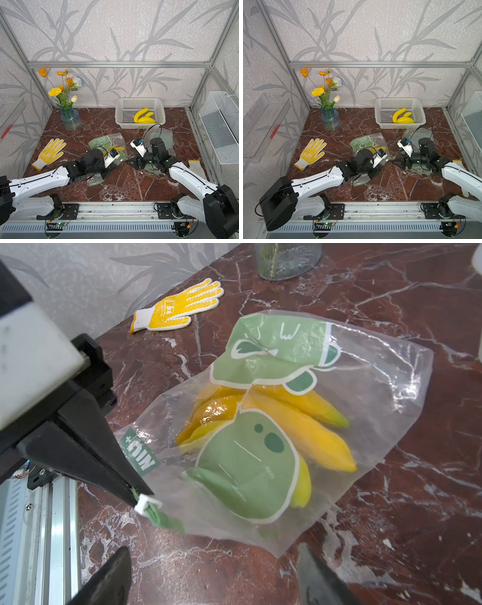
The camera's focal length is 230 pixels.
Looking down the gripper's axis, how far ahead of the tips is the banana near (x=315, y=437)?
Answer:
11.1 cm
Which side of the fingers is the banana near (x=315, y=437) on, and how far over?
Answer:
right 8.9 cm
